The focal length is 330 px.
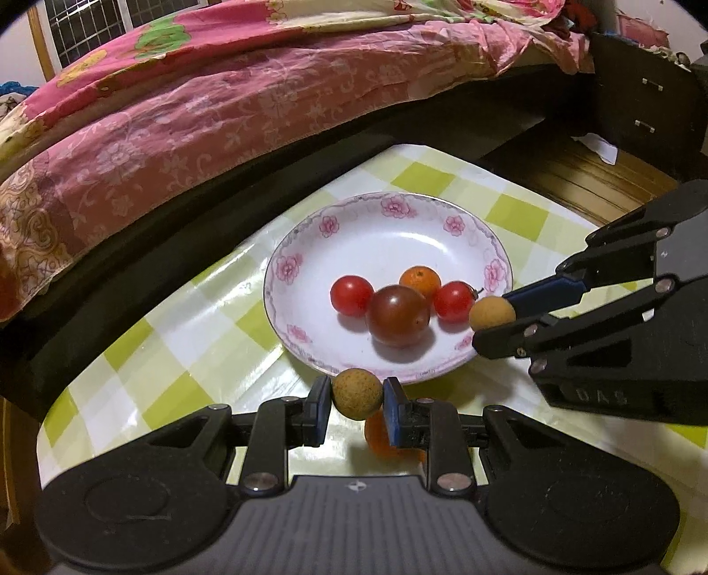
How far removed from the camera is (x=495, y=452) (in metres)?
0.08

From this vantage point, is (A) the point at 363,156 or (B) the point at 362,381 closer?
(B) the point at 362,381

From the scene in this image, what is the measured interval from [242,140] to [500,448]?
12.18 inches

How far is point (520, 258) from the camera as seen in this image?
0.858 feet

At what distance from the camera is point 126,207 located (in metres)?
0.23

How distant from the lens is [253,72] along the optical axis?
9.98 inches

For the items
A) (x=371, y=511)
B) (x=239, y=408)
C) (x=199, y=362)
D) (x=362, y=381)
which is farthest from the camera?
(x=199, y=362)

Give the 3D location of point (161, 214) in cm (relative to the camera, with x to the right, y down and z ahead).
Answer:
(-17.7, -8.4, 25.5)

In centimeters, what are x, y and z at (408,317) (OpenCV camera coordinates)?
(3.2, 0.7, 19.8)

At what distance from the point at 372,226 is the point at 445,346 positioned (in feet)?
0.43

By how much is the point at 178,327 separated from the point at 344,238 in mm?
165

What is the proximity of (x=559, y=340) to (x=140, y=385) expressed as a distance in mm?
282

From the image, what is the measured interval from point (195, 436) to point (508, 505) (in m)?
0.08

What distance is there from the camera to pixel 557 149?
899 millimetres

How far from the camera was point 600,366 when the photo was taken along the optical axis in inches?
3.39

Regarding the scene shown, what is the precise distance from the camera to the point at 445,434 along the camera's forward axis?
0.275ft

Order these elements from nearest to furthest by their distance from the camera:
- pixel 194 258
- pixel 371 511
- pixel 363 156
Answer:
1. pixel 371 511
2. pixel 194 258
3. pixel 363 156

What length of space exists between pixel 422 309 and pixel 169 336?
20.6 cm

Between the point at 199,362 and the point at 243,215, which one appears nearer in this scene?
the point at 199,362

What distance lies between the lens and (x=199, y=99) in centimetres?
23.1

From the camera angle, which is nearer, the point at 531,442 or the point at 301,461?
the point at 531,442

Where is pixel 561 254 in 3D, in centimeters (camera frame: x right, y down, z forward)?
(18.9, -4.8, 25.6)

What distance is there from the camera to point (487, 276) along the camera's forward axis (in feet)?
0.75
